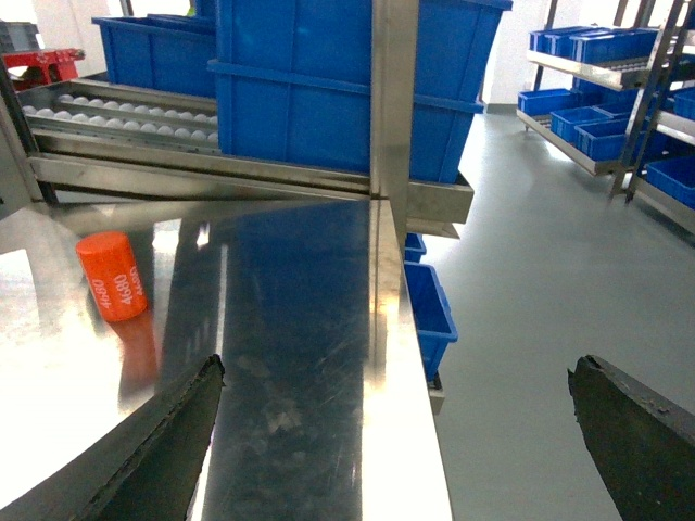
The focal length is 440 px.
The surface at (429,86) lies at roughly 74.4cm from the camera.
Given the surface at (480,46) and the surface at (611,439), the farther one from the lens is the surface at (480,46).
The surface at (393,152) appears at a camera distance of 71.2cm.
Of the surface at (377,34) and the surface at (599,369), the camera is closer to the surface at (599,369).
Measured from the camera, the surface at (161,491) is 8.0cm away.
distance from the surface at (480,46) to the surface at (393,152) is roughly 22.6cm
